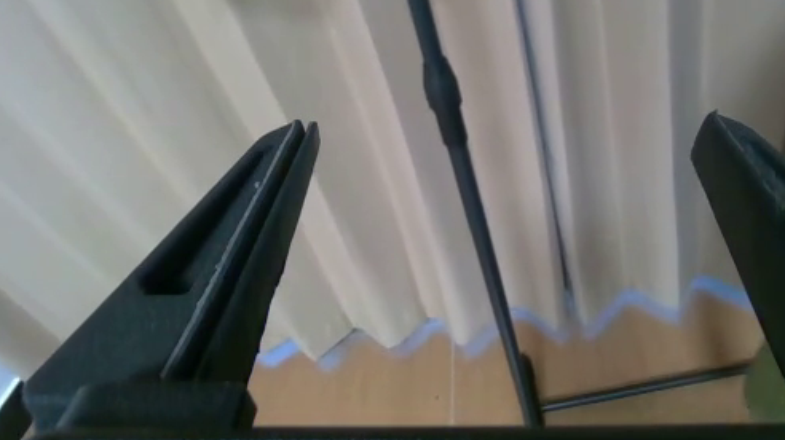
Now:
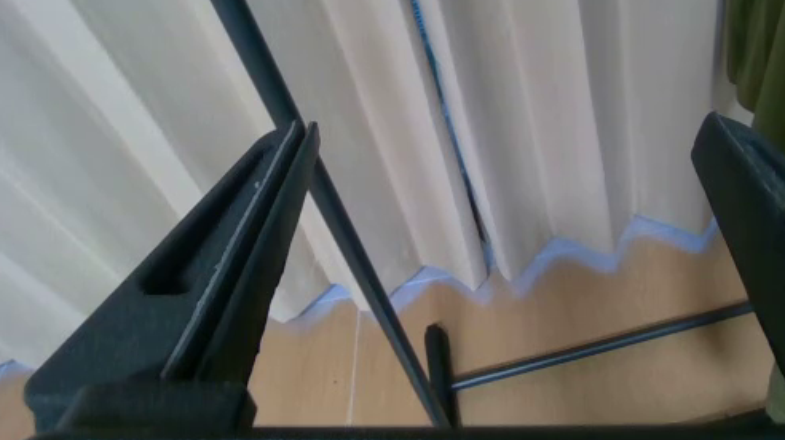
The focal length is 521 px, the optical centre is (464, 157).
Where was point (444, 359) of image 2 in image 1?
[532, 385]
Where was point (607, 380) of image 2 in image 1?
[672, 413]
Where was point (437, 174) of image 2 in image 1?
[545, 239]
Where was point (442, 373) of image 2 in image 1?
[532, 397]
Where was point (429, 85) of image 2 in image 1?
[550, 175]
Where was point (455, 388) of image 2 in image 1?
[543, 410]
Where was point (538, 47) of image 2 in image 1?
[637, 148]
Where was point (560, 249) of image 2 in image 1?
[632, 297]
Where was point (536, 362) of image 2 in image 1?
[611, 394]
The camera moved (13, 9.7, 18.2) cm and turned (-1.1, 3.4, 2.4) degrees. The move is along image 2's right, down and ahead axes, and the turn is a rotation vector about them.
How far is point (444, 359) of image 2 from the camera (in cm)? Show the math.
Same point in image 1: (532, 385)
Lens distortion: small
Without the rotation = (532, 385) rotated by (1.1, -3.4, -2.4) degrees = (509, 369)
Disparity in x = 509 - 444 = 65 px
Pixels from centre = 509 - 464 = 45 px
Depth = (focal length × move right - pixels from centre × move ahead) / disparity = (521 × 13 - 45 × 18.2) / 65 = (6773 - 819) / 65 = 5954 / 65 = 91.6 cm
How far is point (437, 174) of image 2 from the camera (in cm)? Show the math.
Same point in image 1: (545, 239)
Lens distortion: small
Without the rotation = (545, 239) rotated by (1.1, -3.4, -2.4) degrees = (517, 225)
Disparity in x = 517 - 437 = 80 px
Pixels from centre = 517 - 464 = 53 px
Depth = (focal length × move right - pixels from centre × move ahead) / disparity = (521 × 13 - 53 × 18.2) / 80 = (6773 - 964.6) / 80 = 5808.4 / 80 = 72.6 cm
